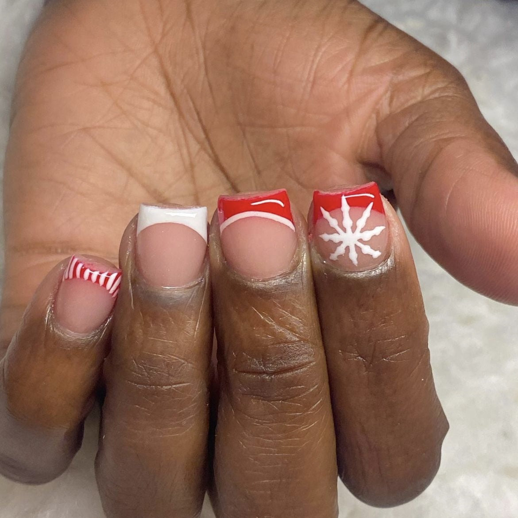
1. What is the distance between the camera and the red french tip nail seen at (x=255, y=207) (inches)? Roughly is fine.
roughly 6 in
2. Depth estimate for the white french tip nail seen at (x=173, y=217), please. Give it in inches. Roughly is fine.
roughly 6 in
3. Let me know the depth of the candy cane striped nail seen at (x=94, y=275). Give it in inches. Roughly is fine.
roughly 6 in
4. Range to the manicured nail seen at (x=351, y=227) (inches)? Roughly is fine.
roughly 6 in
